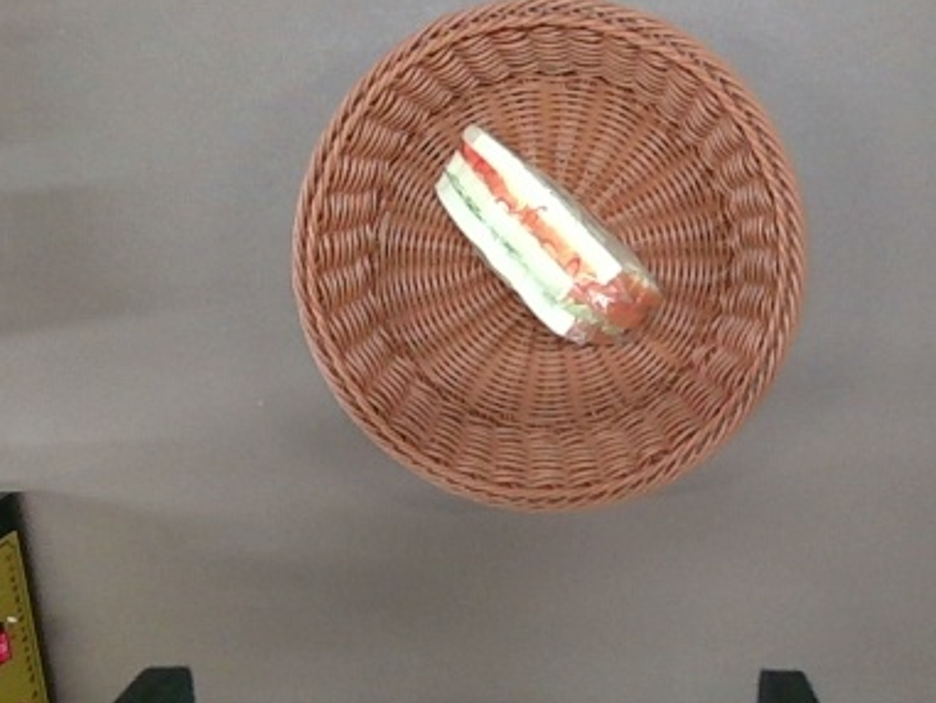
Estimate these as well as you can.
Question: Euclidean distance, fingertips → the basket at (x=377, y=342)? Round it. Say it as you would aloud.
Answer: seventeen inches

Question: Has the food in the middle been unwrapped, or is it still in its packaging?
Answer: It still appears to be wrapped in clear plastic.

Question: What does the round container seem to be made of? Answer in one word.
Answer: Wicker

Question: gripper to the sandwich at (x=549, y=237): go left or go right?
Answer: right

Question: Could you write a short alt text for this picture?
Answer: A wrapped sandwich lies in a round brown woven basket on a plain grey surface, seen from above.

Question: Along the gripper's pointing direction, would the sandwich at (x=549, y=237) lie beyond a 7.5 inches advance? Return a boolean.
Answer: true

